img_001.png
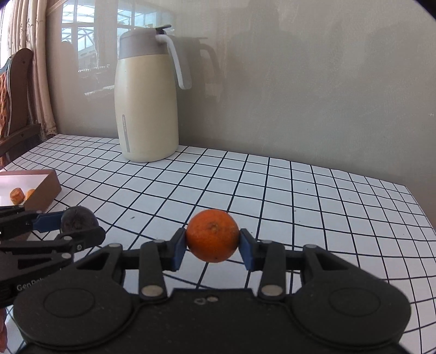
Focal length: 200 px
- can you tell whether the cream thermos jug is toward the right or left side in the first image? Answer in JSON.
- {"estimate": "left"}
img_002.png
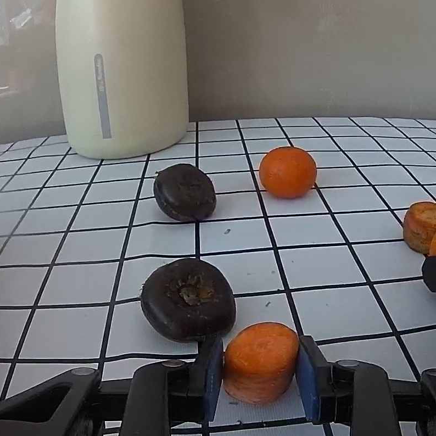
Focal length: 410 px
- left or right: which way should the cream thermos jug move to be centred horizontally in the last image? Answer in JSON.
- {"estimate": "right"}
